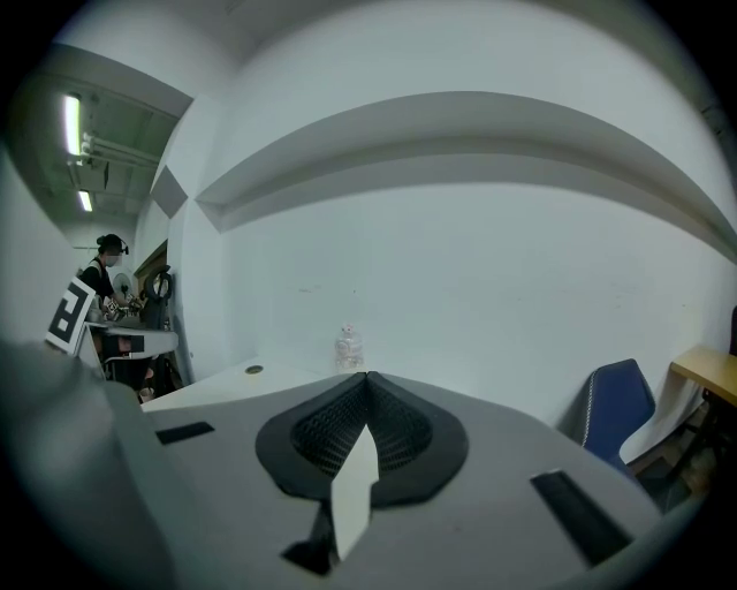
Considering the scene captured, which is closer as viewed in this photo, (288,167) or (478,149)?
(478,149)

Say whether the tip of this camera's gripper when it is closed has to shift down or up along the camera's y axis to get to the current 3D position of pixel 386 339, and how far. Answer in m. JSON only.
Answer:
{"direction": "down", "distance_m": 0.071}

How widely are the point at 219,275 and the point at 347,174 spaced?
2.461ft

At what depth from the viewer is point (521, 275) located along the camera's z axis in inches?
13.24

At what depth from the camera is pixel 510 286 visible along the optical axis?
0.347 metres

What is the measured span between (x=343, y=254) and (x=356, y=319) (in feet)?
0.609

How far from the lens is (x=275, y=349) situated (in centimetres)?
59.2

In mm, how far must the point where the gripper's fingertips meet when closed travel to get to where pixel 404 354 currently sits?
366

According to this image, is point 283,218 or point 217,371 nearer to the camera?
point 283,218

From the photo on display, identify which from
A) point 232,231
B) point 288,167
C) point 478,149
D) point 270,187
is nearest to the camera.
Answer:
point 478,149

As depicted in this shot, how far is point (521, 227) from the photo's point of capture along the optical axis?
1.066ft

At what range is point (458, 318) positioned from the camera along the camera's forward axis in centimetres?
39.2

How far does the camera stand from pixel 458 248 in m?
0.379

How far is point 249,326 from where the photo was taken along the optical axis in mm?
634

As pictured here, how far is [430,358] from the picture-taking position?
0.422 meters

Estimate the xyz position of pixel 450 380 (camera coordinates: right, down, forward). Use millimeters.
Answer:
(213, 233, 409)

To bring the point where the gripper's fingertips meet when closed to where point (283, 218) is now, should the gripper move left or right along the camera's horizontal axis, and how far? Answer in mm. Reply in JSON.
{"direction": "left", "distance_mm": 288}

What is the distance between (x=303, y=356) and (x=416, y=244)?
1.634ft

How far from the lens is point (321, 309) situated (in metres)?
0.509

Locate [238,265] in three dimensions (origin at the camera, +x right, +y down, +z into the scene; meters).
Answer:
(-0.554, -0.115, 0.627)

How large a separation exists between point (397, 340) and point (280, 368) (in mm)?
437

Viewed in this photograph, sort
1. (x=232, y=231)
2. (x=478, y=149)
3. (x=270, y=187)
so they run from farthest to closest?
(x=232, y=231), (x=270, y=187), (x=478, y=149)

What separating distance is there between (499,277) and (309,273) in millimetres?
516

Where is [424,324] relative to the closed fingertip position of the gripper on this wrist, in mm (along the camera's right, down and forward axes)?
(142, 26, 313)

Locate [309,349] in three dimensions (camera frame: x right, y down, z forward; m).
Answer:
(-0.201, 0.187, 0.539)

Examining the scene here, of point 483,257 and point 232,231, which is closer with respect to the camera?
point 483,257

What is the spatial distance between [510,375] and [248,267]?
94.3 cm
